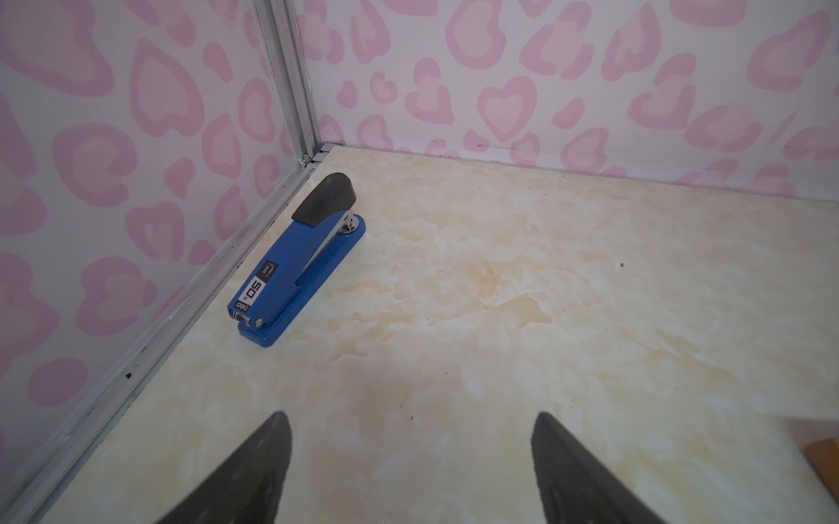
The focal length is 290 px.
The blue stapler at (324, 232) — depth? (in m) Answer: 0.259 metres
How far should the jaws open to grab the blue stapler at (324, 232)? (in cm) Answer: 5.2 centimetres
